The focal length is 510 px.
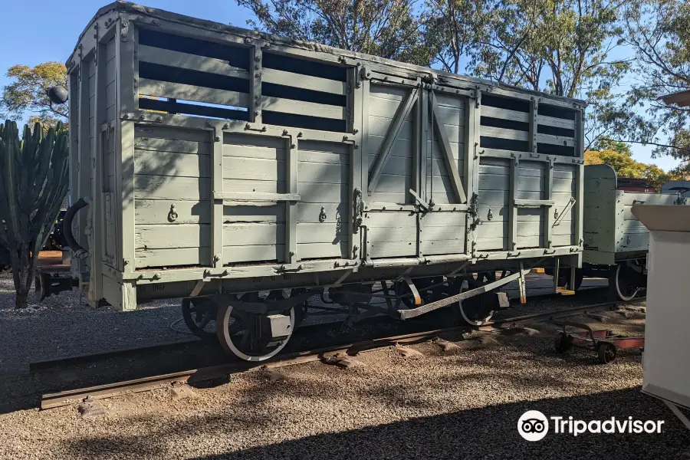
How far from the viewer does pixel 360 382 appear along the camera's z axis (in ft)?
16.9

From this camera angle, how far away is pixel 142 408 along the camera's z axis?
4.46 metres

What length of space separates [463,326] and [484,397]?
2.59 m

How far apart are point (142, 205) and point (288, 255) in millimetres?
1446

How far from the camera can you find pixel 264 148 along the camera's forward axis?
4926 millimetres

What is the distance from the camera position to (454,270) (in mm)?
6633

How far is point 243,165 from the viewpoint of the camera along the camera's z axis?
481cm

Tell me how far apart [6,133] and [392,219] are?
7185 mm

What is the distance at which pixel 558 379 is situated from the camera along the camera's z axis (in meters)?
5.25

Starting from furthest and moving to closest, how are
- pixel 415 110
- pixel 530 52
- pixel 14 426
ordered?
pixel 530 52
pixel 415 110
pixel 14 426

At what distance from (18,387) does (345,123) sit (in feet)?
13.7

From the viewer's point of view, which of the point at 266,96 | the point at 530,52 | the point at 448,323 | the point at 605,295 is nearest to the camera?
the point at 266,96

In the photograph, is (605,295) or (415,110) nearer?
(415,110)

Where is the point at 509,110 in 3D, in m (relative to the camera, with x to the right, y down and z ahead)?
(2.25, -1.64, 6.99)

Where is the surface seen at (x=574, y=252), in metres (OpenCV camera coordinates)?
(3.51, 0.35, 7.79)

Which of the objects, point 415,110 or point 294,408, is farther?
point 415,110

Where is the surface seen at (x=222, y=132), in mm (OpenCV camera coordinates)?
(-1120, -895, 4672)

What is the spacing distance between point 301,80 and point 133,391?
11.2ft

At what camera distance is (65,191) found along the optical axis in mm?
9609

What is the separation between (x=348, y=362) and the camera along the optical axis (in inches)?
222

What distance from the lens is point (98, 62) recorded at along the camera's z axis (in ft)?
15.9

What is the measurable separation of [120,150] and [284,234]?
1677 millimetres

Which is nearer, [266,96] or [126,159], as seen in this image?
[126,159]
